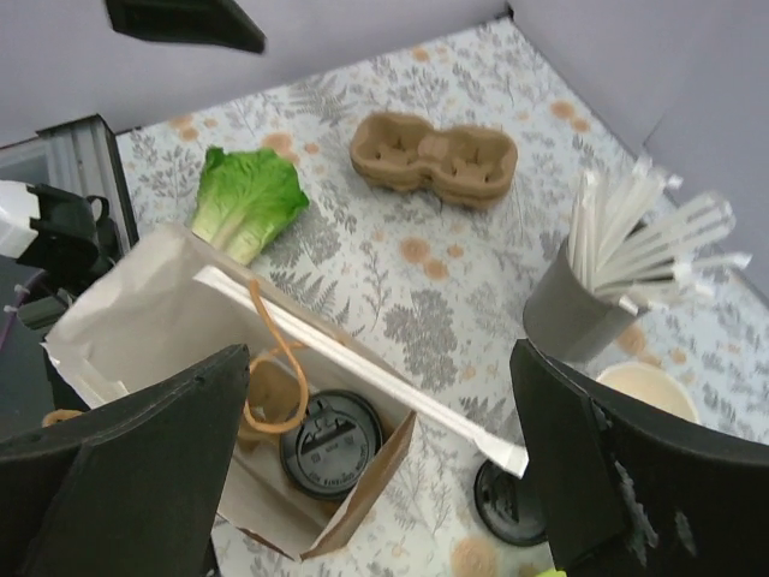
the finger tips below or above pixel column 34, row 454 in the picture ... above
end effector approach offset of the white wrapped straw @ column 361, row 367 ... 6 cm
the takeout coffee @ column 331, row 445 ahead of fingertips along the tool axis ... 7 cm
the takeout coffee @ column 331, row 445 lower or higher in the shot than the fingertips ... lower
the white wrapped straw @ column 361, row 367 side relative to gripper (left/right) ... left
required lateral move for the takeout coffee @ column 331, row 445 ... left
